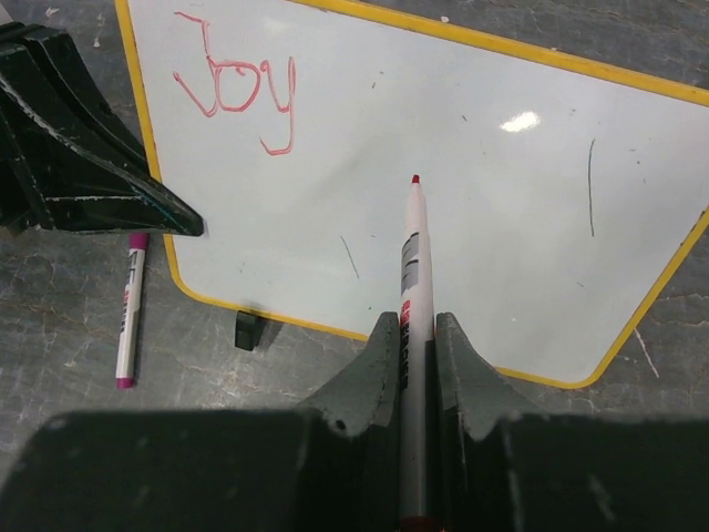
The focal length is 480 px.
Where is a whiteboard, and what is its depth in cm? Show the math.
Pixel: (322, 99)
Edge pixels: (141, 119), (688, 249)
Apparent size = √((688 - 141)² + (249 - 119)²) = 562 px
Physical size ≈ 29.8 cm
Distance from the camera = focal length · physical size / apparent size = 480 · 29.8 / 562 = 25.5 cm
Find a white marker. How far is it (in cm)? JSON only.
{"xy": [126, 324], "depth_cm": 33.6}
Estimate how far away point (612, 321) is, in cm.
28.7
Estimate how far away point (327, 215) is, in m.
0.277
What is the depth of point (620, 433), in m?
0.033
